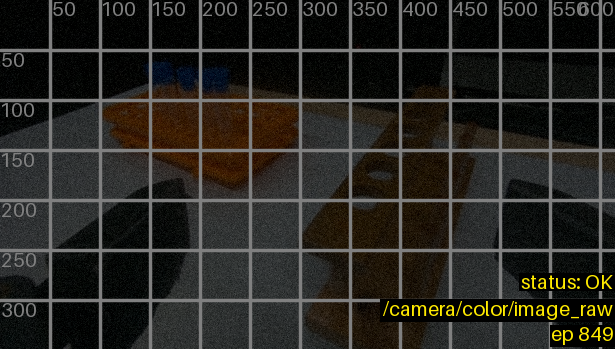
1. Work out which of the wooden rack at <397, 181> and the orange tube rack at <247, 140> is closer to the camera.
The wooden rack.
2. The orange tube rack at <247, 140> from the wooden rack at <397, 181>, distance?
7.1 inches.
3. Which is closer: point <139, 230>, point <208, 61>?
Point <139, 230>.
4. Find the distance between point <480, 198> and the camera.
12.0 inches.
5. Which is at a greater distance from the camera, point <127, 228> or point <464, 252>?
Point <464, 252>.
